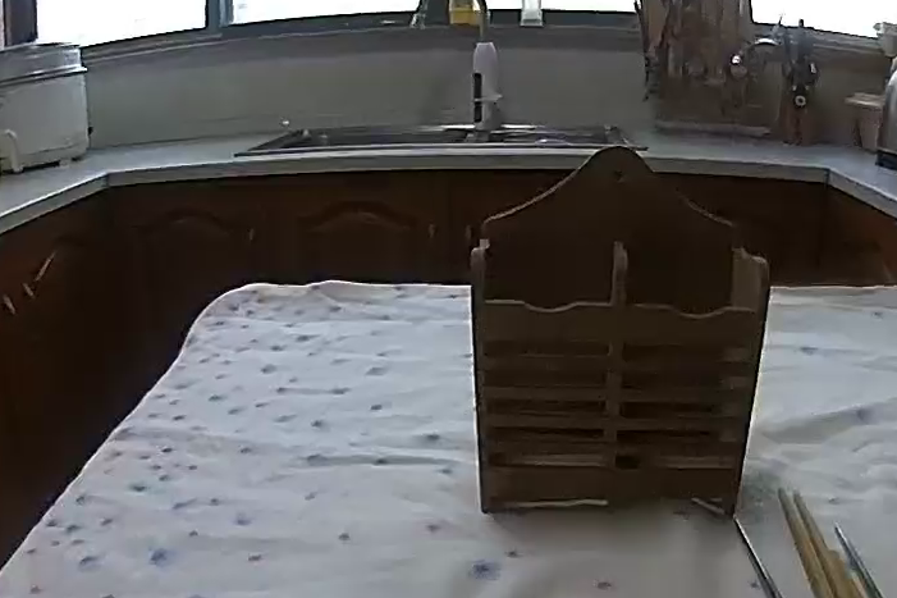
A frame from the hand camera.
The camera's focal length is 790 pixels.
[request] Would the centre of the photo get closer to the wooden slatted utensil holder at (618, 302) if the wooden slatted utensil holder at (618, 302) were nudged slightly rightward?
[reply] no
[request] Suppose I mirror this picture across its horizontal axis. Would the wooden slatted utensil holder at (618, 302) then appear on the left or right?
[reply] right
